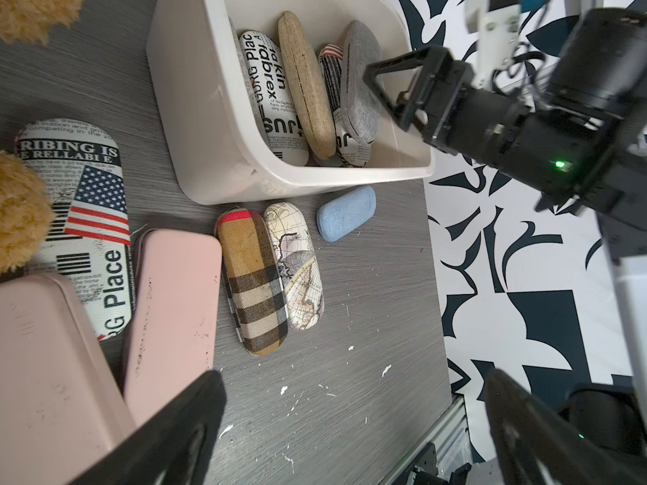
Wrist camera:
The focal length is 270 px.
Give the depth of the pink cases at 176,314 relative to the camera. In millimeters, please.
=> 257
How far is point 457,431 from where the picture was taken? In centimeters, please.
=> 68.3
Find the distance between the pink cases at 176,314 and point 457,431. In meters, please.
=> 0.752
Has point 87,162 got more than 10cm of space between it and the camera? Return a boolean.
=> true
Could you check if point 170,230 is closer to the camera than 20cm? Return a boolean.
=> false
